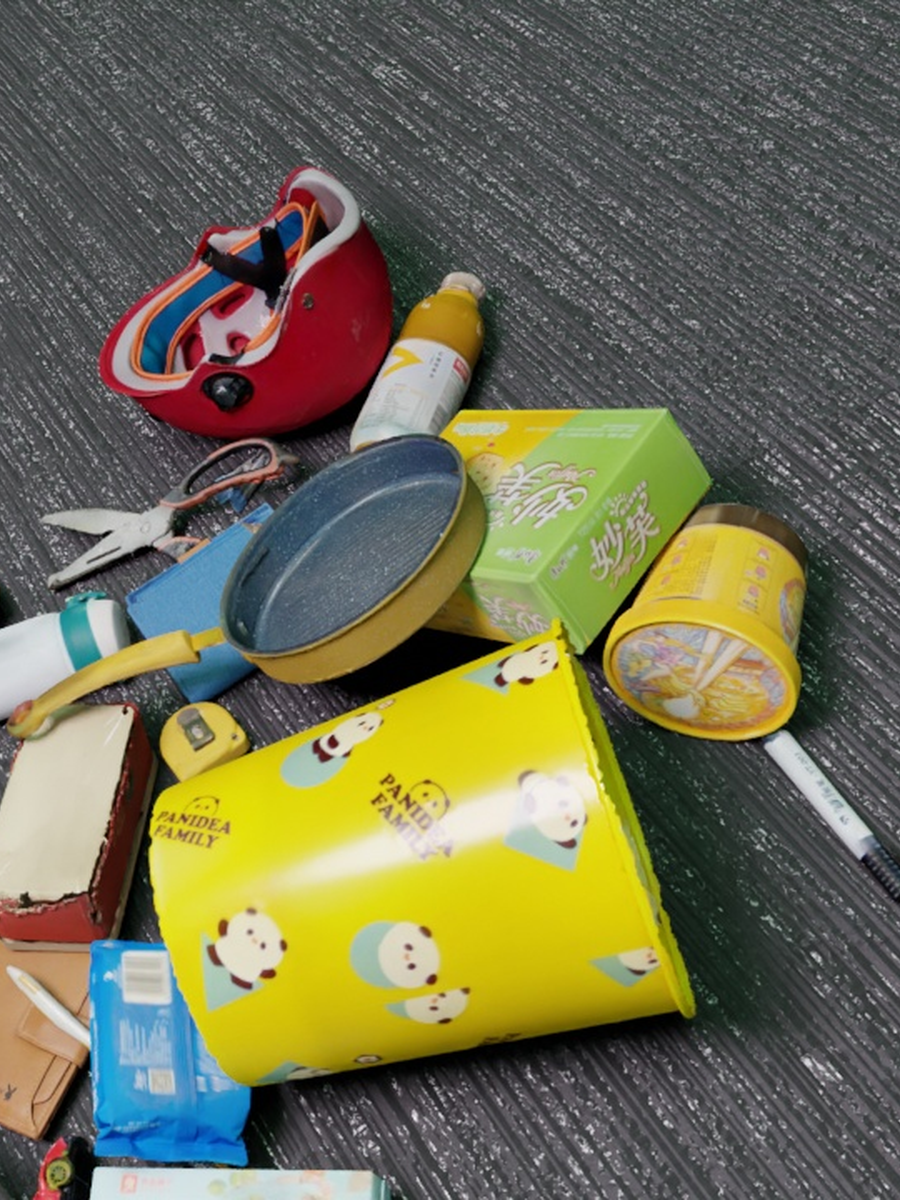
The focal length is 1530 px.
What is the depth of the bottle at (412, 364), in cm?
119.3
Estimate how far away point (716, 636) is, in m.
0.918
